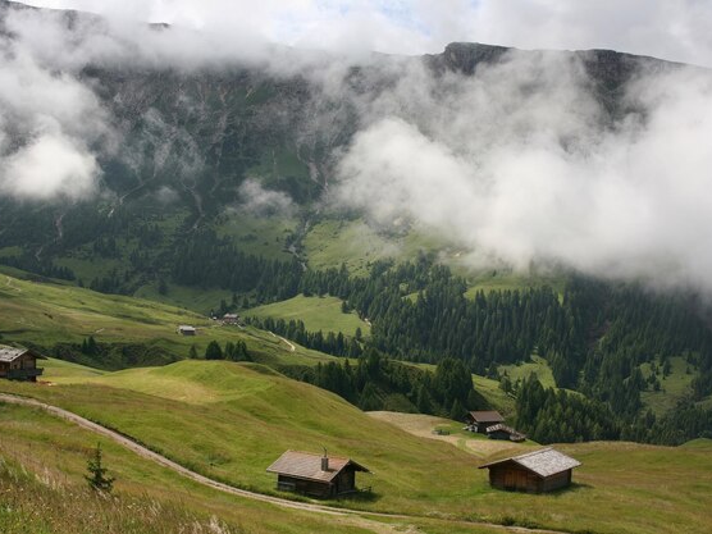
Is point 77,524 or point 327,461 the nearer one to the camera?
point 77,524

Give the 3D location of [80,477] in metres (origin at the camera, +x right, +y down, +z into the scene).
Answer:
(-19.22, 14.62, 50.07)

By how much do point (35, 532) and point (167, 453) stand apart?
63701 millimetres

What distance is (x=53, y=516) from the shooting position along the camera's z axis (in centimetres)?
1916

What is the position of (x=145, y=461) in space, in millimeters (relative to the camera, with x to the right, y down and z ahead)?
(-21225, 19600, 72590)

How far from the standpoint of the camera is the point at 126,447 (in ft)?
250

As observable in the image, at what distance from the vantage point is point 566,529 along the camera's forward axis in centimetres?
6785

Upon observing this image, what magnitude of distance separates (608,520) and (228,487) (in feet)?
124

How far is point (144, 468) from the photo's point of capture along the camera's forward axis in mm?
69110

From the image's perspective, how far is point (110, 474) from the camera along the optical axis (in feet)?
188

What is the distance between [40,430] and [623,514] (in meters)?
60.3

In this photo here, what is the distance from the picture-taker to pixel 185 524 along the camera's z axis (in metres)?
22.2

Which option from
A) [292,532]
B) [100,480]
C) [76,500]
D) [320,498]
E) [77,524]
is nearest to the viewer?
[77,524]

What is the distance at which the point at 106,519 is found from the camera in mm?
19939

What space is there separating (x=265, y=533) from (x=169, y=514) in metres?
21.3

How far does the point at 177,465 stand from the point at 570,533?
129ft

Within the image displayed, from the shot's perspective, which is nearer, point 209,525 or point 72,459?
point 209,525

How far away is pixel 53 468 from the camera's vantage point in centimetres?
4603

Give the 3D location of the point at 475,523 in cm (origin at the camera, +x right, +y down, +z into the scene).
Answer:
(1117, 2394, 6809)

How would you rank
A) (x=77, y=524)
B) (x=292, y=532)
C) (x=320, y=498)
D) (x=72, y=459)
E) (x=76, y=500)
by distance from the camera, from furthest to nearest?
(x=320, y=498)
(x=72, y=459)
(x=292, y=532)
(x=76, y=500)
(x=77, y=524)

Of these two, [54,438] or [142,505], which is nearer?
[142,505]

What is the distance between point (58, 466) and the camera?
49476mm

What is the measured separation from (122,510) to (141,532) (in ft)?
9.73
